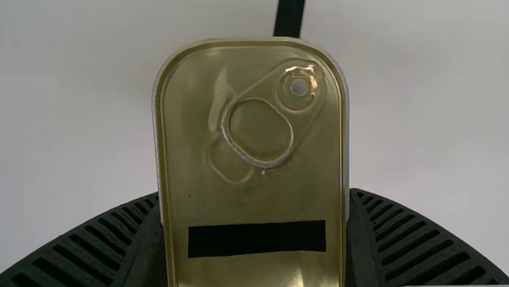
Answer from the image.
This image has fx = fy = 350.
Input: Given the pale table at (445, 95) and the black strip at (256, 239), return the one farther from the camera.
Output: pale table
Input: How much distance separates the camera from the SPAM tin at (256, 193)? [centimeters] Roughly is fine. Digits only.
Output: 10
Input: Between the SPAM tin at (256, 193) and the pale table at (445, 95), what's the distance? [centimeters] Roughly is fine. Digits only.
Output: 20
